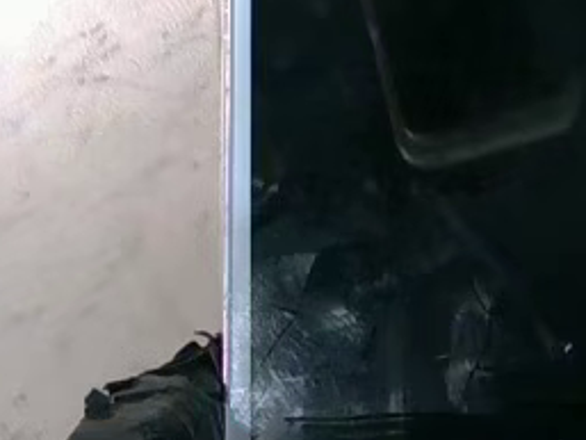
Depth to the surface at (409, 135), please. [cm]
9.7 cm

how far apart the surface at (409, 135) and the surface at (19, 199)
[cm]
5.0 cm

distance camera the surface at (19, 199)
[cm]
11.6 cm

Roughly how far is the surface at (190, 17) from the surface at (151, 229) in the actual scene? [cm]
2.6 cm

